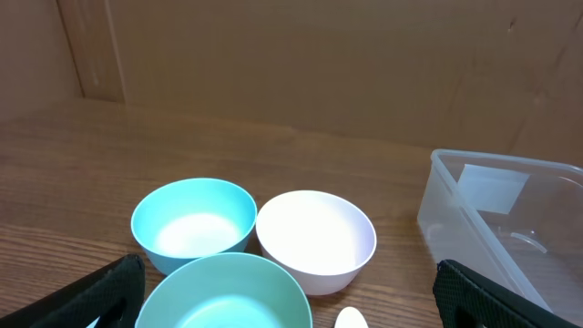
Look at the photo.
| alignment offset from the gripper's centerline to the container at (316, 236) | Right: 2.8cm; down: 15.2cm. |
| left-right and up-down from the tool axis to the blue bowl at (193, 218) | Left: 11.6cm; down: 13.7cm. |
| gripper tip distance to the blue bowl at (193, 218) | 27.9cm. |
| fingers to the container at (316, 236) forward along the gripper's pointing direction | 20.0cm. |
